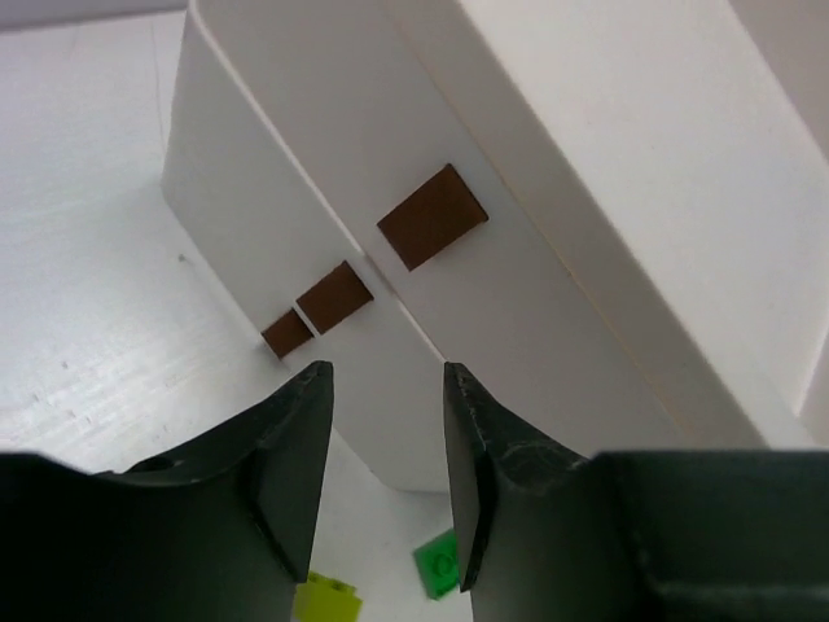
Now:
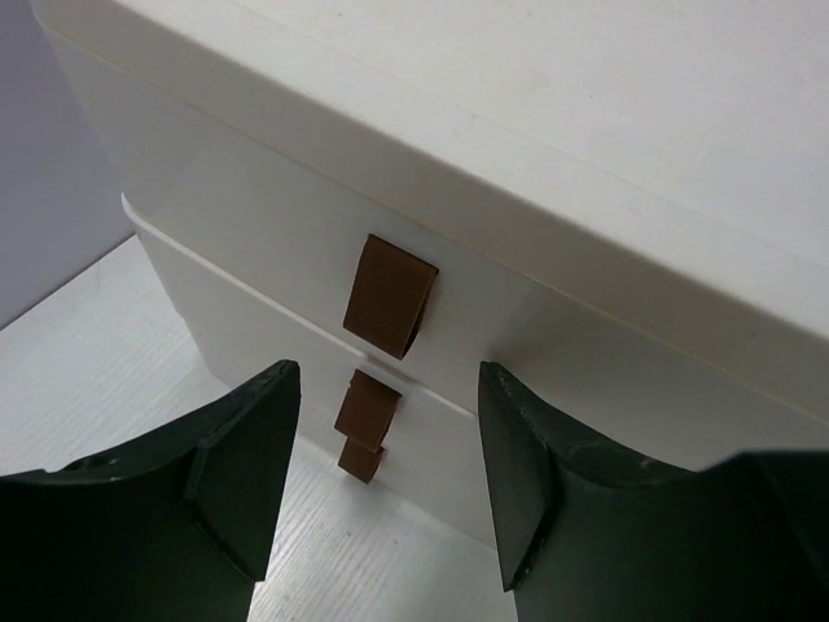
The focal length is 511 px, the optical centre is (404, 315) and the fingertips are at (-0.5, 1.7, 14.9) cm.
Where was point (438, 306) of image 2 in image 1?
[467, 245]
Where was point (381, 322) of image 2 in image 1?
[411, 237]
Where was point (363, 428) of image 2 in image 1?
[321, 312]
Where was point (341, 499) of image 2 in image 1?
[247, 363]
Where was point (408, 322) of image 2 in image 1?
[434, 248]
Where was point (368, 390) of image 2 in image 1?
[347, 283]
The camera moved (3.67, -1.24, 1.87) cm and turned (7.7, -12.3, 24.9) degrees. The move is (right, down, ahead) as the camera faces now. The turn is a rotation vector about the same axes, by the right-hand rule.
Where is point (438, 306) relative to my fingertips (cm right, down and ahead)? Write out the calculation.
Match in image 1: (467, 245)
Lens distortion: small
Corrected for the turn = (467, 245) rotated by (-7.7, 12.3, -24.9) degrees = (556, 266)
Disparity in x = 556 − 438 = 118 px
Pixels from centre = 556 − 404 = 152 px
Depth = (focal length × move right − pixels from centre × move ahead) / disparity = (511 × 3.67 − 152 × 1.87) / 118 = (1875.37 − 284.24) / 118 = 1591.13 / 118 = 13.5 cm
Right of the camera = (x − centre x) × depth / focal length = (438 − 404) × 13.5 / 511 = 0.9 cm
Down from the camera = (y − centre y) × depth / focal length = (306 − 315) × 13.5 / 511 = -0.2 cm
From the fingertips = (right, down, depth) − fingertips = (0.9, -0.2, 13.5) − (-0.5, 1.7, 14.9) = (1.4, -1.9, -1.4) cm
Between the fingers? no
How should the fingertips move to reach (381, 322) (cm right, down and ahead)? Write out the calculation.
Match in image 1: (411, 237)
Lens distortion: small
Corrected for the turn = (411, 237) rotated by (-7.7, 12.3, -24.9) degrees = (499, 284)
Disparity in x = 499 − 381 = 118 px
Pixels from centre = 499 − 404 = 95 px
Depth = (focal length × move right − pixels from centre × move ahead) / disparity = (511 × 3.67 − 95 × 1.87) / 118 = (1875.37 − 177.65) / 118 = 1697.72 / 118 = 14.4 cm
Right of the camera = (x − centre x) × depth / focal length = (381 − 404) × 14.4 / 511 = -0.6 cm
Down from the camera = (y − centre y) × depth / focal length = (322 − 315) × 14.4 / 511 = 0.2 cm
From the fingertips = (right, down, depth) − fingertips = (-0.6, 0.2, 14.4) − (-0.5, 1.7, 14.9) = (-0.1, -1.5, -0.5) cm
Between the fingers? maybe
